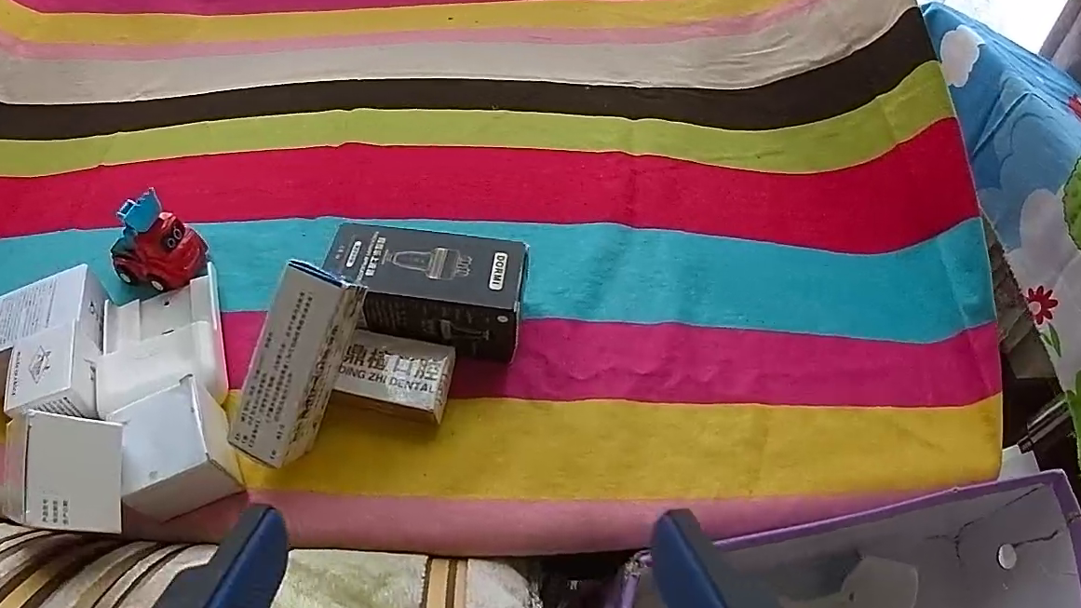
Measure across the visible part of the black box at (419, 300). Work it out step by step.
Real size ≈ 4.6 cm
Opposite edges: (415, 338), (428, 231)
Apparent size = √((428 - 415)² + (338 - 231)²) = 108 px
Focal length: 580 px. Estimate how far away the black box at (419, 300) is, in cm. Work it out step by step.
Distance = focal length · real size / apparent size = 580 · 4.6 / 108 = 24.7 cm
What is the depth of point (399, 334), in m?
0.247
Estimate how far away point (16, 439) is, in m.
0.163
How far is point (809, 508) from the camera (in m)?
0.213
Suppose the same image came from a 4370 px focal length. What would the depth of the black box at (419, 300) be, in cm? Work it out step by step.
Distance = focal length · real size / apparent size = 4370 · 4.6 / 108 = 186.1 cm
